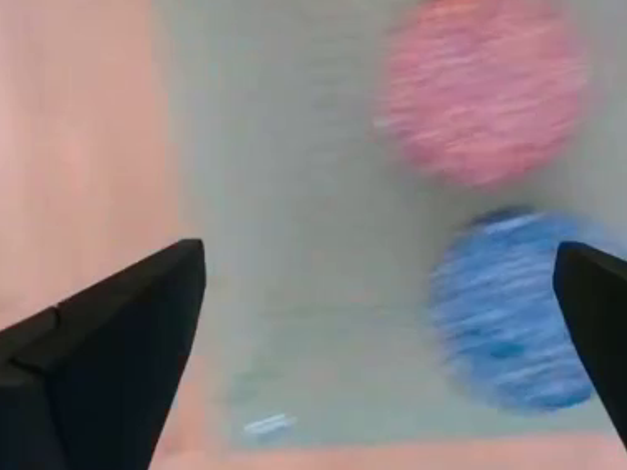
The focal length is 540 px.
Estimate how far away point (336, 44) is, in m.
0.34
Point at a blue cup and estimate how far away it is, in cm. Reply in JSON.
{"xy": [513, 311], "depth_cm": 19.9}
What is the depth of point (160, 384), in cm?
8.6
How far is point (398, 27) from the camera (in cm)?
33.2
